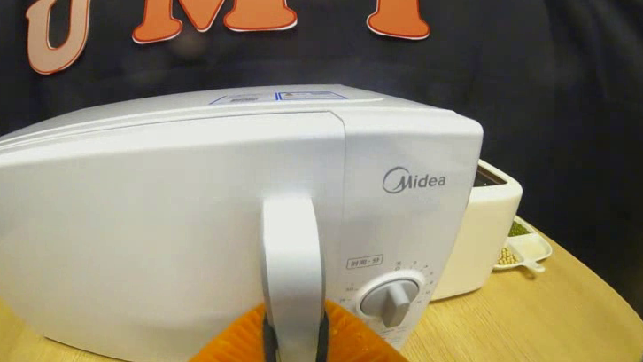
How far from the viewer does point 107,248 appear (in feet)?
0.354

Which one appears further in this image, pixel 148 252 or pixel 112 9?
pixel 112 9

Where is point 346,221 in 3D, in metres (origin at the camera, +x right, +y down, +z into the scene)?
(0.011, 0.019, 0.121)

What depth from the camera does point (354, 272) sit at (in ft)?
0.444

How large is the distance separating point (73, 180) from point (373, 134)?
0.420 feet

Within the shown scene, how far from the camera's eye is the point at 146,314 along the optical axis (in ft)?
0.427

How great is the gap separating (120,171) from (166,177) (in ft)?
0.070

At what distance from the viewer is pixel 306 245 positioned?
97mm

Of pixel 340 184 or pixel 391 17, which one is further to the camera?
pixel 391 17

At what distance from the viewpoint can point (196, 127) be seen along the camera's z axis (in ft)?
0.326

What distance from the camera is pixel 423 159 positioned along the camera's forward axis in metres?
0.116

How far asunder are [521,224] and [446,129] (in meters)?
0.415

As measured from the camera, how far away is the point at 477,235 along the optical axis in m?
0.241

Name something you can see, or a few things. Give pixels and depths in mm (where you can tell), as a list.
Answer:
- microwave (213,229): 112 mm
- table (515,353)

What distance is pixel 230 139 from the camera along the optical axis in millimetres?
99

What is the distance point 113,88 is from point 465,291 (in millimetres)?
742

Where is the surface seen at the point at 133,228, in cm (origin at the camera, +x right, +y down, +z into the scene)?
(-8.1, 2.4, 10.6)

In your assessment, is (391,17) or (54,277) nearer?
(54,277)
